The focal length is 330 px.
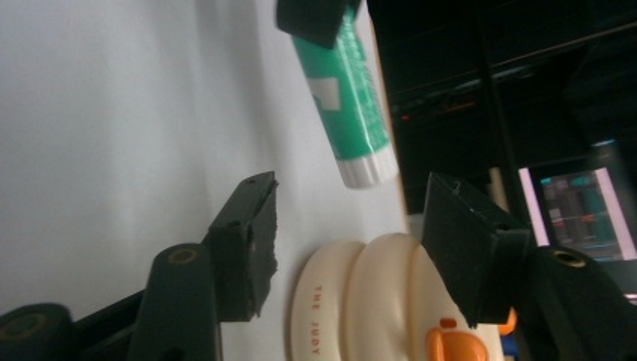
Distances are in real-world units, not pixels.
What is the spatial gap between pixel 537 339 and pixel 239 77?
0.549 feet

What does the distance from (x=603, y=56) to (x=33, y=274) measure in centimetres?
208.9

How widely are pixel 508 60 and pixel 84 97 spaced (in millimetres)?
1621

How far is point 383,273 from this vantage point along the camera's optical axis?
160 millimetres

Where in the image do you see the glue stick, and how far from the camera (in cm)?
(349, 106), 12.4 cm

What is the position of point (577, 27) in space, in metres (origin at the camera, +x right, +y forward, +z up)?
(1.015, 1.268, 0.595)

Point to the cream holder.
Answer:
(361, 309)

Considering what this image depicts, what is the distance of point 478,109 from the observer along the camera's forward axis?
6.099ft

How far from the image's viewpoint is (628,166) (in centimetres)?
143.9

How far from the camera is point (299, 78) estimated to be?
0.239 metres

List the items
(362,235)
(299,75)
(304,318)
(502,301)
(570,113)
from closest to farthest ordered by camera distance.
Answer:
(502,301) < (304,318) < (299,75) < (362,235) < (570,113)

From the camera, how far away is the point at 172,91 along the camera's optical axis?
13.6 cm

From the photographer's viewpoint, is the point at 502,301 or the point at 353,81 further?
the point at 353,81

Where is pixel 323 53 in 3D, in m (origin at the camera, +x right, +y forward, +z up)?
(0.002, 0.118, 0.046)

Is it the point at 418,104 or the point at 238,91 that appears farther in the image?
the point at 418,104

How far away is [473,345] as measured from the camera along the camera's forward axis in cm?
12.3

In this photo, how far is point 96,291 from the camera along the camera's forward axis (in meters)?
0.098

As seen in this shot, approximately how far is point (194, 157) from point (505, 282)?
0.121 meters

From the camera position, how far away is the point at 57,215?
3.65 inches
